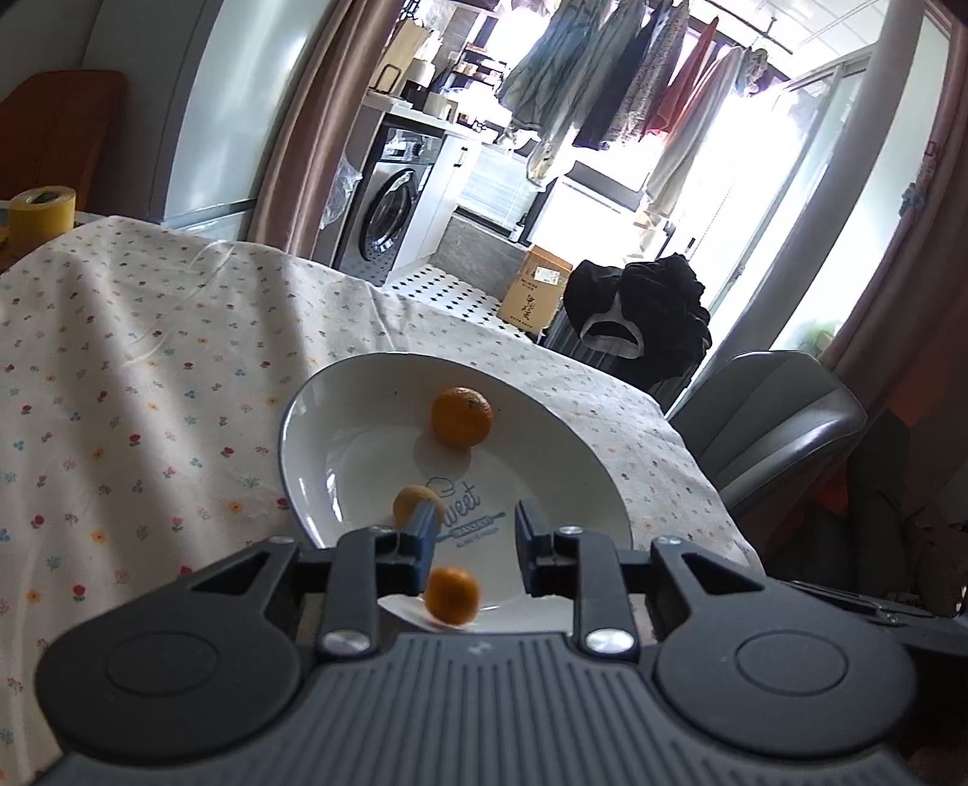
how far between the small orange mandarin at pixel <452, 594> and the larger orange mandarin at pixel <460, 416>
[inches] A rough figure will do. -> The distance is about 6 inches.
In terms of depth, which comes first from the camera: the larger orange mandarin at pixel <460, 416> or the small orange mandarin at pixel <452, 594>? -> The small orange mandarin is closer.
